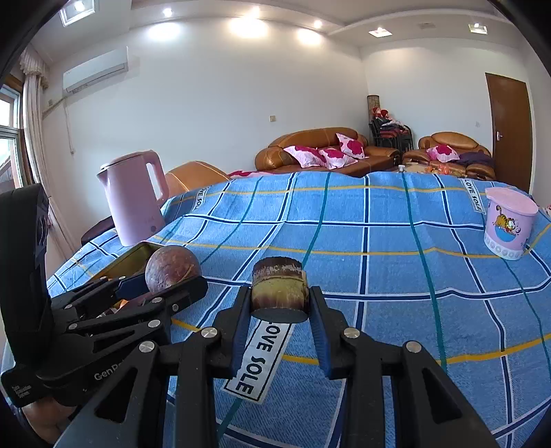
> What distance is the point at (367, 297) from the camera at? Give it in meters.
0.197 meters.
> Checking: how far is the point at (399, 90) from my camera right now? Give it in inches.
111.0 inches.
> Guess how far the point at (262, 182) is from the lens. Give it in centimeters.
45.2 centimeters.
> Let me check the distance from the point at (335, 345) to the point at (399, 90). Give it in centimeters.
459.0 centimeters.
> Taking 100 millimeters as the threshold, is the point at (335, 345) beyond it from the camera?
No.
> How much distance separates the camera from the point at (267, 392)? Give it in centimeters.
13.1 centimeters.
